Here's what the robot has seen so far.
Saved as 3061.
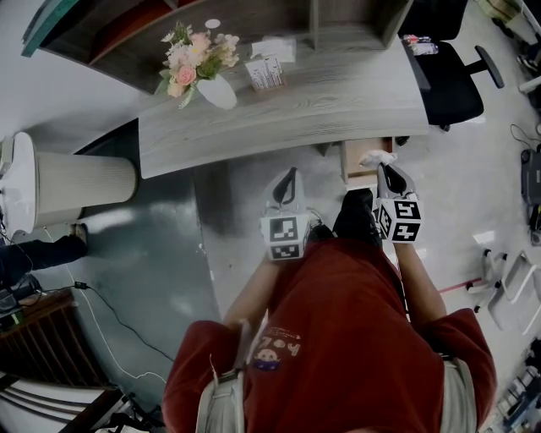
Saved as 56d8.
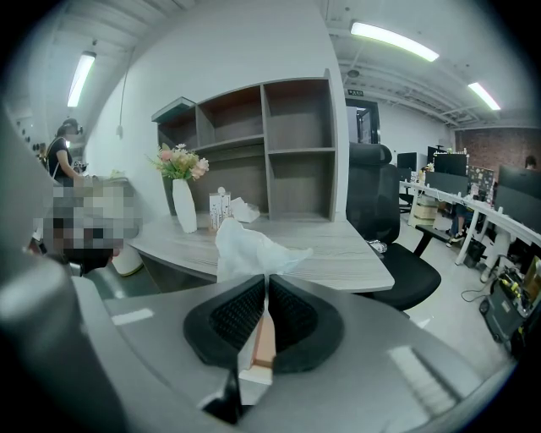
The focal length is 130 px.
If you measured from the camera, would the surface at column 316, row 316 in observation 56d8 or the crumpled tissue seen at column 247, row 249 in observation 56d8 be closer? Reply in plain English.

Between the surface at column 316, row 316 in observation 56d8 and the crumpled tissue seen at column 247, row 249 in observation 56d8, the one closer to the camera is the surface at column 316, row 316 in observation 56d8.

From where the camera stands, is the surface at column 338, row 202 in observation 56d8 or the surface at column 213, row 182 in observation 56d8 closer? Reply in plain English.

Of the surface at column 338, row 202 in observation 56d8 and the surface at column 213, row 182 in observation 56d8, the shallower in depth is the surface at column 338, row 202 in observation 56d8.

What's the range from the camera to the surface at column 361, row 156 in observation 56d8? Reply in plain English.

Measured from the camera, the surface at column 361, row 156 in observation 56d8 is 69.9 centimetres away.

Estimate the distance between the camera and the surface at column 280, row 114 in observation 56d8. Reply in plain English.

Measured from the camera, the surface at column 280, row 114 in observation 56d8 is 48.2 centimetres away.

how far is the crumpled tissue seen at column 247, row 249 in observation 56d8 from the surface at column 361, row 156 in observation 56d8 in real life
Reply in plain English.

Between the surface at column 361, row 156 in observation 56d8 and the crumpled tissue seen at column 247, row 249 in observation 56d8, the distance is 95.1 centimetres.

